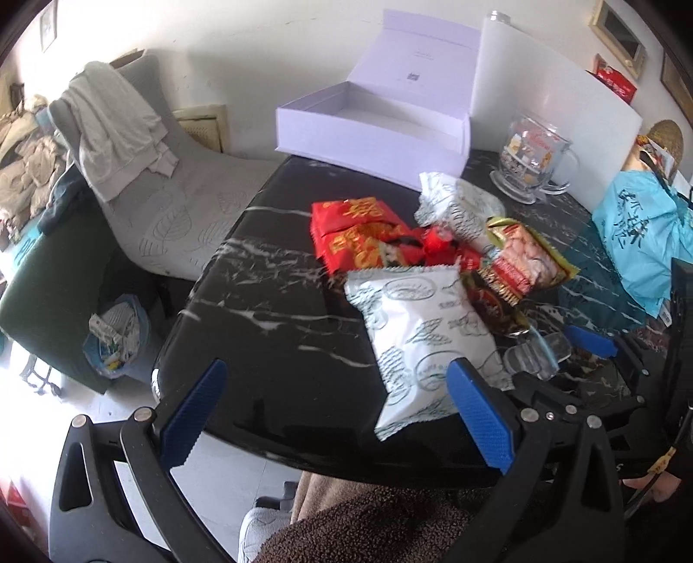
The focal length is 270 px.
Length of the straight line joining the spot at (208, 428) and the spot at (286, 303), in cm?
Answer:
10.0 cm.
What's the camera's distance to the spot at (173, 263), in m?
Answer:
0.567 m.
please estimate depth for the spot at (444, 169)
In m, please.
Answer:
0.242 m.
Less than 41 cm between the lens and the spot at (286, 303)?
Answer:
Yep.
